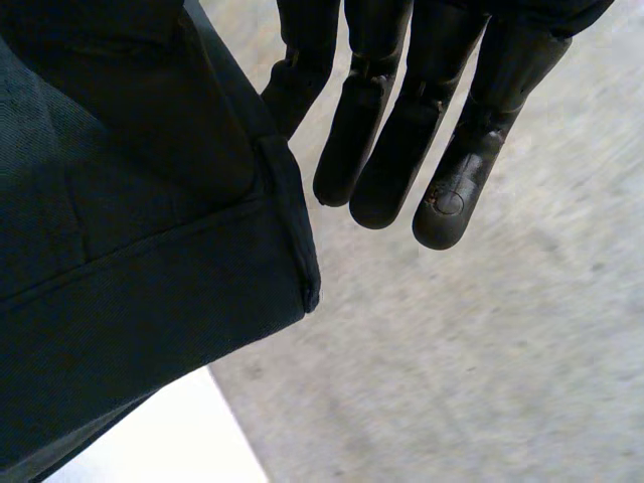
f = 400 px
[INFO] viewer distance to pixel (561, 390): 549mm
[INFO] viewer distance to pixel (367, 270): 644mm
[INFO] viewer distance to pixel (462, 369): 585mm
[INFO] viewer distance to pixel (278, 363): 660mm
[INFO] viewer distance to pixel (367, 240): 651mm
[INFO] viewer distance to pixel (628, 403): 527mm
